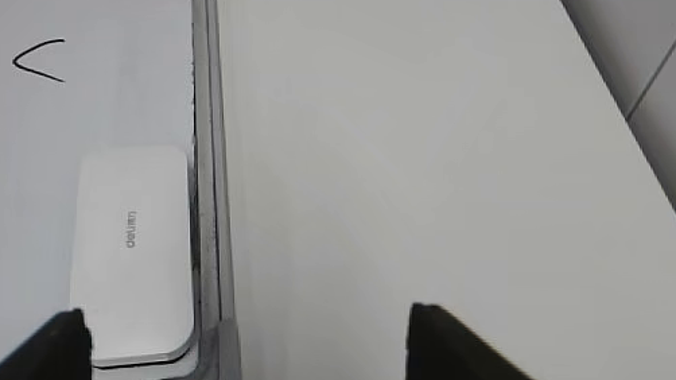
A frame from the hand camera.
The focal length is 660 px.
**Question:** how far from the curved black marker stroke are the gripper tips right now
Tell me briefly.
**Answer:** approx 16.4 in

